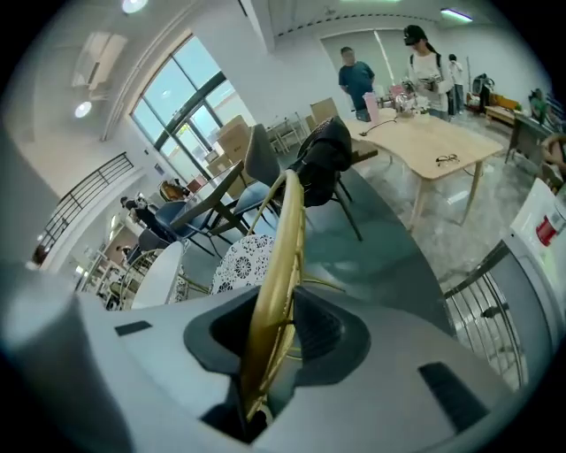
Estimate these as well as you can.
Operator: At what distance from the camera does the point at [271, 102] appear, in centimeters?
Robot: about 249.7 centimeters
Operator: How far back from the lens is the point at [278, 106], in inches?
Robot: about 100.8 inches
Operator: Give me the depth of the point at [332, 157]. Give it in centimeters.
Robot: about 45.1 centimeters
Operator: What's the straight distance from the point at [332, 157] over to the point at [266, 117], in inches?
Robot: about 130.4 inches
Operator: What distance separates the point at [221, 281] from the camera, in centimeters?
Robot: about 45.5 centimeters
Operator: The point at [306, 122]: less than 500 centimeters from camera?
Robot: yep
